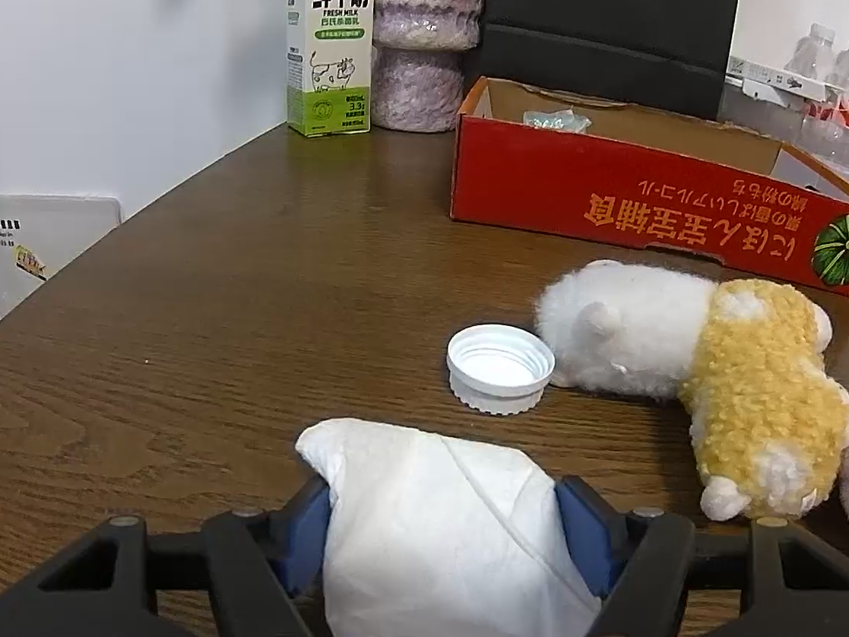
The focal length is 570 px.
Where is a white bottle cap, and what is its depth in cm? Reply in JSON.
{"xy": [501, 367], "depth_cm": 21.3}
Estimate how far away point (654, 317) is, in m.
0.20
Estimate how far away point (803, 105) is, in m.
0.49
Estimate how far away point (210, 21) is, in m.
0.63
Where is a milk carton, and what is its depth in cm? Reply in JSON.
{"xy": [332, 33], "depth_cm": 48.7}
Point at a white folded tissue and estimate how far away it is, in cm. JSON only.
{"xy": [393, 458], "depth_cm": 14.5}
